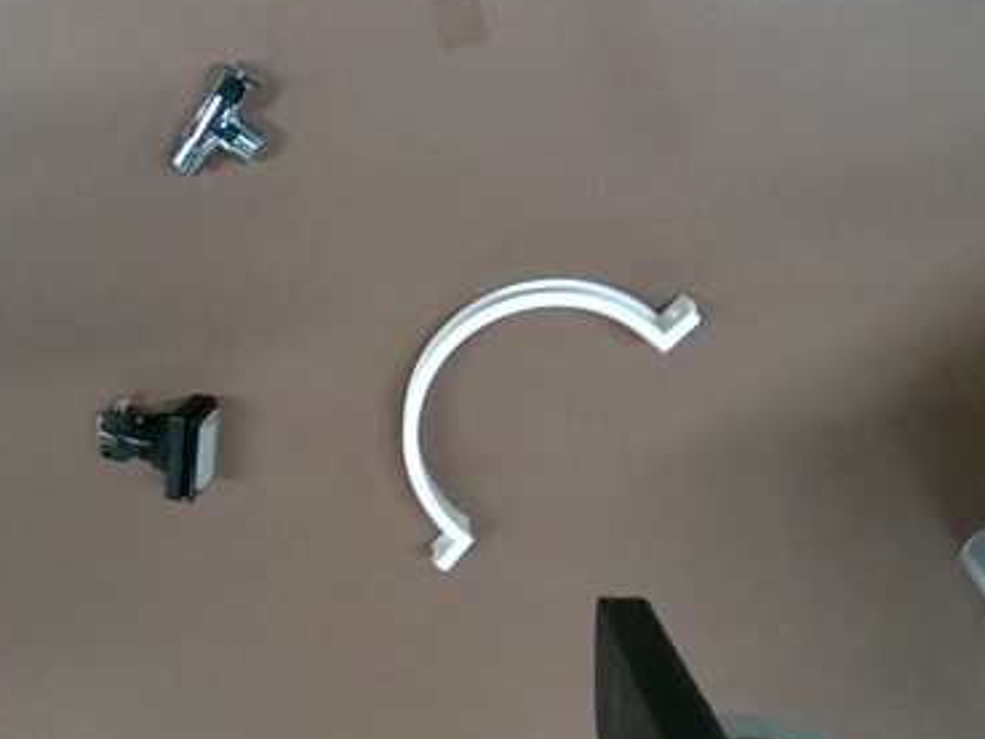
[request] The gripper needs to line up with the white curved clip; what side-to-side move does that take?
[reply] right by 16.7 centimeters
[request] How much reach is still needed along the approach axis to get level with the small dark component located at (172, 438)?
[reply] 38.7 centimeters
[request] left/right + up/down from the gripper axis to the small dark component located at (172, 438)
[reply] left by 9.2 centimeters / down by 8.4 centimeters
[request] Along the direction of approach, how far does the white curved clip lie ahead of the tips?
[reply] 37.4 centimeters
